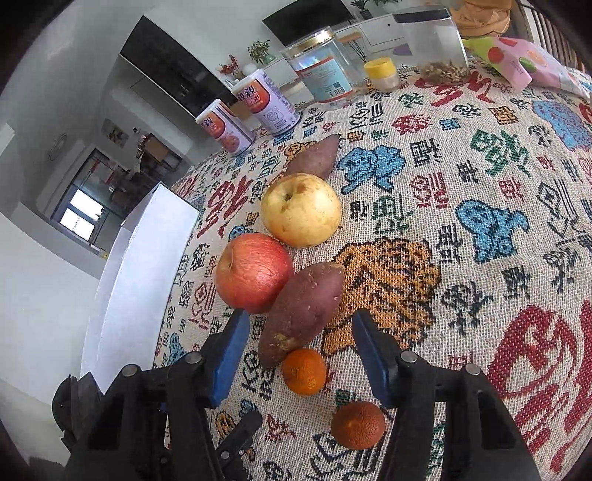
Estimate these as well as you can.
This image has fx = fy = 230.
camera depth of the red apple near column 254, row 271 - 161 mm
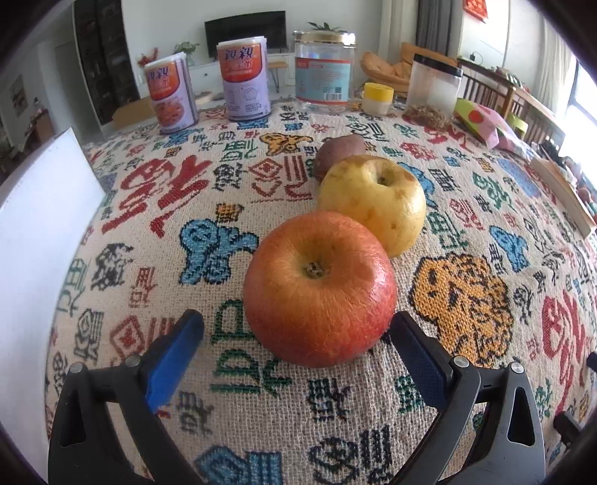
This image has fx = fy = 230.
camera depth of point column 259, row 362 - 106 mm
